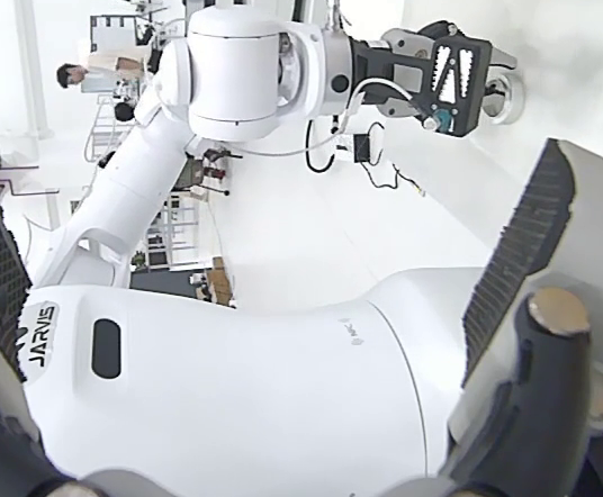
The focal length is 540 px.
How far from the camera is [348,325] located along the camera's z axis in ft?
1.791

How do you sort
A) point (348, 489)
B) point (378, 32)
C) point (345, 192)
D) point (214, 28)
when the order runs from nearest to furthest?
point (214, 28), point (348, 489), point (378, 32), point (345, 192)

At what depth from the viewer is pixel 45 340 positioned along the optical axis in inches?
17.26

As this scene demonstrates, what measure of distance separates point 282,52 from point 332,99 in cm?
5.7

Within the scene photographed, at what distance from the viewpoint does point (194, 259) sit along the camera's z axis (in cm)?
519.9

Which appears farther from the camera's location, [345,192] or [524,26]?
[345,192]

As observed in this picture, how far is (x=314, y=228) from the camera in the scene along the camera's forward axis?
3.066 metres

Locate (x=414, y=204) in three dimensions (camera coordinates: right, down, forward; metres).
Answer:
(0.394, -0.161, 2.039)

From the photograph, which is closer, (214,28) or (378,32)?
(214,28)

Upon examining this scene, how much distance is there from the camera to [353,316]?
1.839 ft

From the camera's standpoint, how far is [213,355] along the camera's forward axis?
485mm

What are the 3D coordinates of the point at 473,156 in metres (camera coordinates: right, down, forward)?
(0.176, -0.096, 0.576)

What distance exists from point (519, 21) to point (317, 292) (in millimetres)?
2666

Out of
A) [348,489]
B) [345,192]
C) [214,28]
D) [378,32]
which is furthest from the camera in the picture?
[345,192]

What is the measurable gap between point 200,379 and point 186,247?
4880mm

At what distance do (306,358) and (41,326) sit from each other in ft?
0.746

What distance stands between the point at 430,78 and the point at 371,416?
0.956 ft

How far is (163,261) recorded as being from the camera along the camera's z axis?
5.259 meters

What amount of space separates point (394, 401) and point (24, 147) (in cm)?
640.1

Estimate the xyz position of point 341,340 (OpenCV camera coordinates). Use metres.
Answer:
(0.030, 0.086, 0.530)

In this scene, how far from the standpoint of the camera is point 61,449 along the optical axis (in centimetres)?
39.4

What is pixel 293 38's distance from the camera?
425 mm

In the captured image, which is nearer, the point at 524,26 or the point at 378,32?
the point at 524,26
